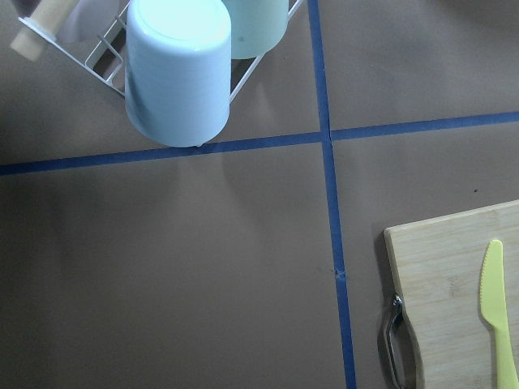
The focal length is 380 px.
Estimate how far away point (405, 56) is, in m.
0.36
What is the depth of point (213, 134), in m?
0.27
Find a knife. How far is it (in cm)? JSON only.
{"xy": [492, 301], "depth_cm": 34.6}
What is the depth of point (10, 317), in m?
0.36
